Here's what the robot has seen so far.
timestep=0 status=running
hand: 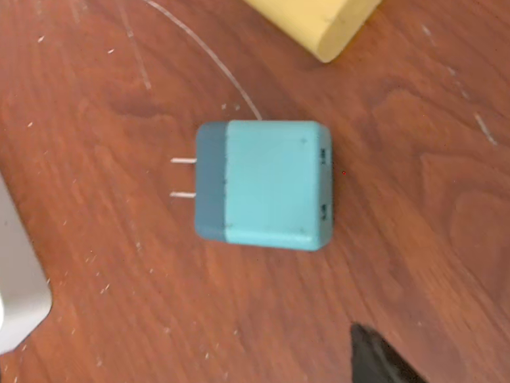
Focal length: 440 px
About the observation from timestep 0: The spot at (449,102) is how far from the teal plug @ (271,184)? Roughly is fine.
63 mm
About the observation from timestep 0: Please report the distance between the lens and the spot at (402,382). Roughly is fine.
91 mm
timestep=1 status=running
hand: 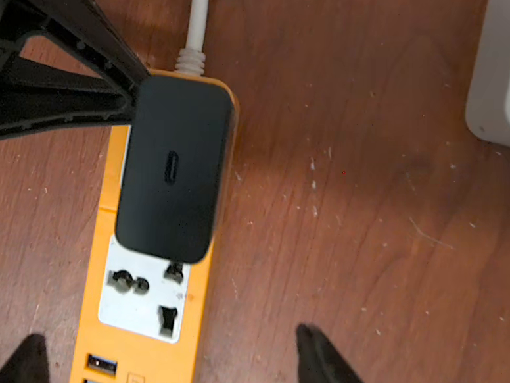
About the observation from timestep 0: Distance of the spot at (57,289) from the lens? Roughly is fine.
225 mm
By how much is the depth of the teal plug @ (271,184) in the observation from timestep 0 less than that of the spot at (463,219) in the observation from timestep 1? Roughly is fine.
52 mm
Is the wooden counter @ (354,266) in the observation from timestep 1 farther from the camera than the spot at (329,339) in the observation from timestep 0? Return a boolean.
true
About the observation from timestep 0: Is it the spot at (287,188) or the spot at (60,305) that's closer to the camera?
the spot at (287,188)
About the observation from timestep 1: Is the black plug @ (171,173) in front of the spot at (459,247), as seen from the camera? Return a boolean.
true
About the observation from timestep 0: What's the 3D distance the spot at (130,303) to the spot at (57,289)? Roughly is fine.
48 mm
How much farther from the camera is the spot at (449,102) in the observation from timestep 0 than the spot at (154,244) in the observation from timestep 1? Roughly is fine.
31 mm
